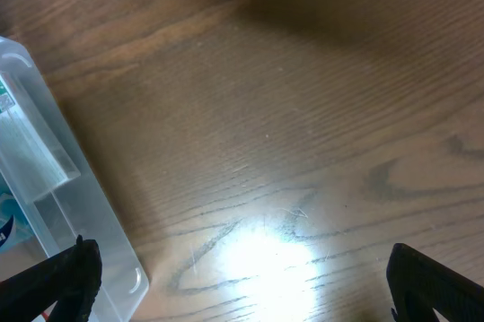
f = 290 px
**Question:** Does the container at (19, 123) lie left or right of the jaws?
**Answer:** left

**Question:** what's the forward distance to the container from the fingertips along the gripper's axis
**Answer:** 7.3 in

